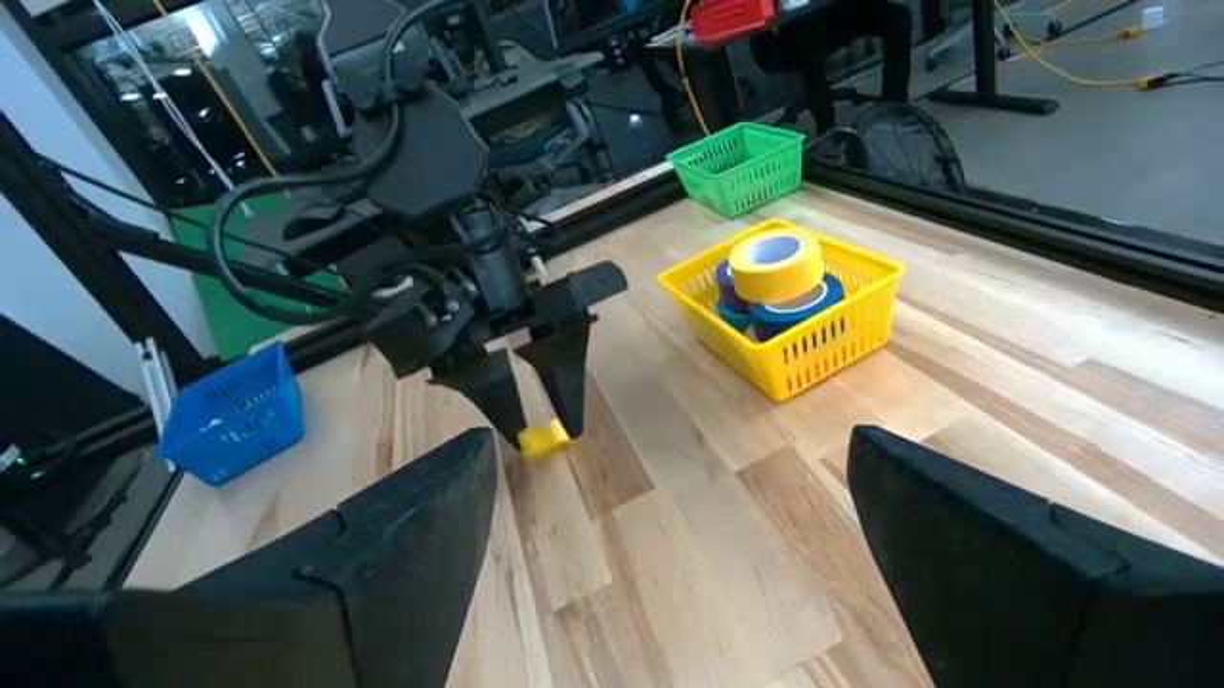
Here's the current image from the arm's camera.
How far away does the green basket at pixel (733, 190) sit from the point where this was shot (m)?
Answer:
0.662 meters
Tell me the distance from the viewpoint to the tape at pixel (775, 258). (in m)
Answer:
0.422 meters
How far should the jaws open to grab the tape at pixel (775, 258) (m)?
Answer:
0.057 meters
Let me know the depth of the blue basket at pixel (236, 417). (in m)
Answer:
0.556 meters
